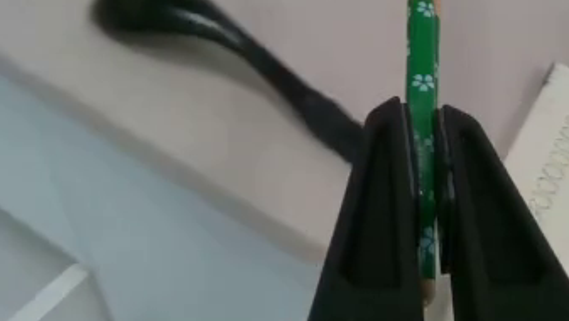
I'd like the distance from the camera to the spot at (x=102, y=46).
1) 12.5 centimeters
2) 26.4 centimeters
2
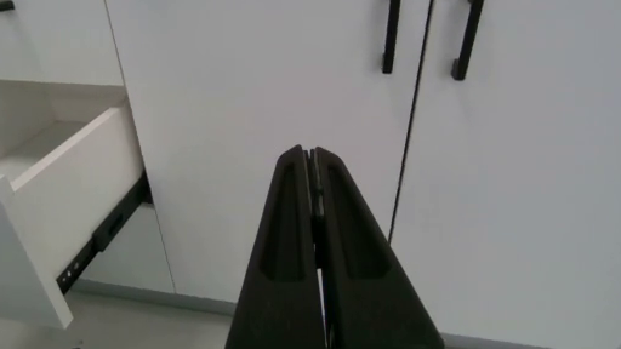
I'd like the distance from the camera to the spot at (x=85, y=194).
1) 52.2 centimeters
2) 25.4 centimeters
1
